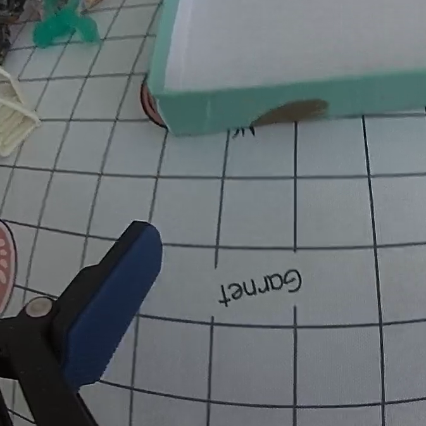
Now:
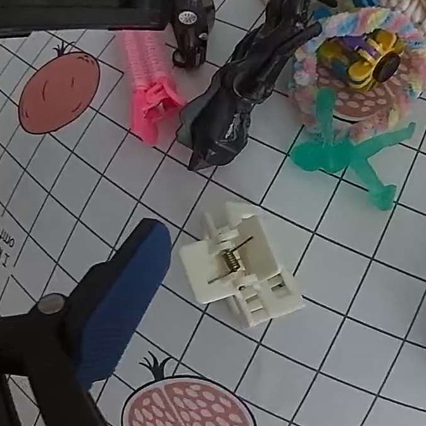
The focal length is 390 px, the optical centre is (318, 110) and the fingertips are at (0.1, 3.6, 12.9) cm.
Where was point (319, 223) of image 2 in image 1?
[52, 72]
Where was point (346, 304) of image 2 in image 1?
[70, 112]
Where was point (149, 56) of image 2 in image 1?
out of view
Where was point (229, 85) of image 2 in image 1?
out of view
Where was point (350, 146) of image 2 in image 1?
[63, 12]
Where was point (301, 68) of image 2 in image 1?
out of view
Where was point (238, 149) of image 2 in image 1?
[0, 47]
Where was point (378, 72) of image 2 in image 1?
out of view
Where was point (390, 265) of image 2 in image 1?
[101, 75]
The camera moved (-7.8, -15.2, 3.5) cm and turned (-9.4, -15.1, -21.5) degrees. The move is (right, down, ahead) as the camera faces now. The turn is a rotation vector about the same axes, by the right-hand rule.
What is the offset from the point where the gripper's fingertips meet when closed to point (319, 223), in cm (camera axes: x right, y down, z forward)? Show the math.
In image 1: (52, 72)
Lens distortion: too large to triangulate
Estimated depth ≈ 17.5 cm
Right of the camera = (x - centre x) × depth / focal length = (319 - 318) × 17.5 / 390 = 0.0 cm
Down from the camera = (y - centre y) × depth / focal length = (223 - 110) × 17.5 / 390 = 5.1 cm
Offset = (right, down, depth) - fingertips = (0.0, 5.1, 17.5) - (0.1, 3.6, 12.9) = (-0.1, 1.5, 4.6) cm
Would closing now pinch that exact spot? no
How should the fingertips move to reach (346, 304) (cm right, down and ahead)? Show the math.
In image 1: (70, 112)
Lens distortion: too large to triangulate
Estimated depth ≈ 15.7 cm
Right of the camera ≈ 1.2 cm
Down from the camera ≈ 8.6 cm
Offset = (right, down, depth) - fingertips = (1.2, 8.6, 15.7) - (0.1, 3.6, 12.9) = (1.1, 5.0, 2.8) cm
Would closing now pinch that exact spot? no
